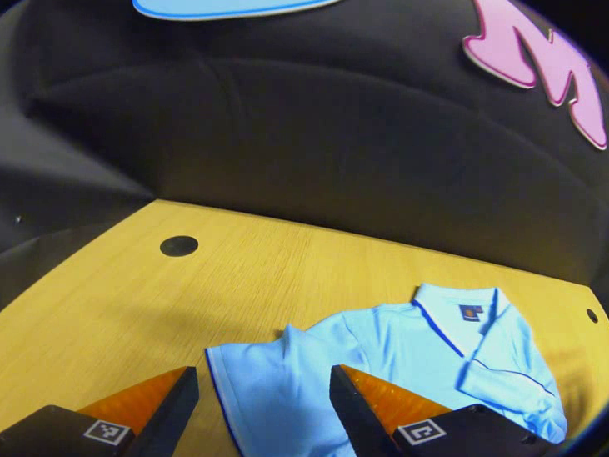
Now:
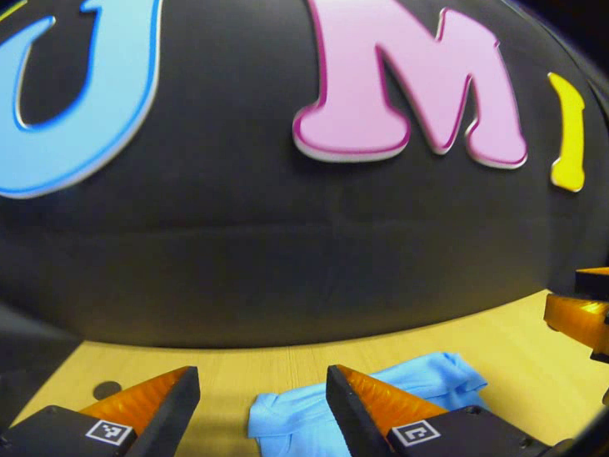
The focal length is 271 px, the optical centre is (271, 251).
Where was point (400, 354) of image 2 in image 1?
[480, 278]
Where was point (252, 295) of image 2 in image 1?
[392, 161]
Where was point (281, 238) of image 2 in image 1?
[438, 113]
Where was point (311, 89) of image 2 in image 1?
[473, 27]
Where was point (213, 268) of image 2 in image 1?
[371, 122]
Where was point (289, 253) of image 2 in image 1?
[440, 129]
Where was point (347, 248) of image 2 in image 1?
[481, 145]
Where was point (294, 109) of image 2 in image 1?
[463, 34]
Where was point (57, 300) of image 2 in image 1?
[160, 138]
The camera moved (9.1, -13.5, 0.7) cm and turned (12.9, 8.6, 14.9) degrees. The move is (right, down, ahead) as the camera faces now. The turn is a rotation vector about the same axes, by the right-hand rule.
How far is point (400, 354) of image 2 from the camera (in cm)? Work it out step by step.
In image 1: (480, 278)
Lens distortion: too large to triangulate
Depth ≈ 35.0 cm
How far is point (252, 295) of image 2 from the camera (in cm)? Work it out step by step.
In image 1: (392, 161)
Lens distortion: too large to triangulate
Depth ≈ 30.4 cm
